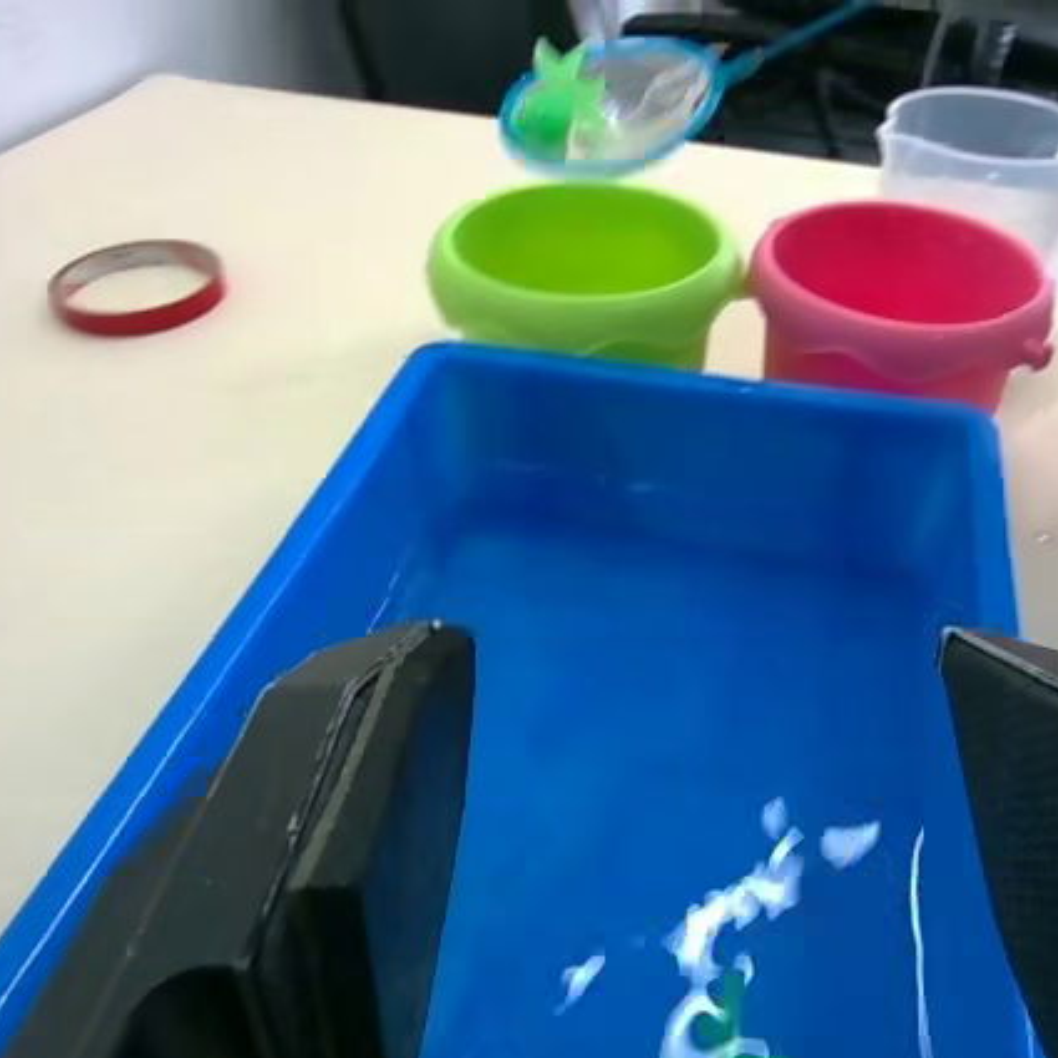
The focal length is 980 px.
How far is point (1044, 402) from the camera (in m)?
0.466
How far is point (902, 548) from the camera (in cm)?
33.6
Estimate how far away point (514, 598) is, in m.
0.327
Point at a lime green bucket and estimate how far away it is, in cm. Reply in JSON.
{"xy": [566, 267], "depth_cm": 42.0}
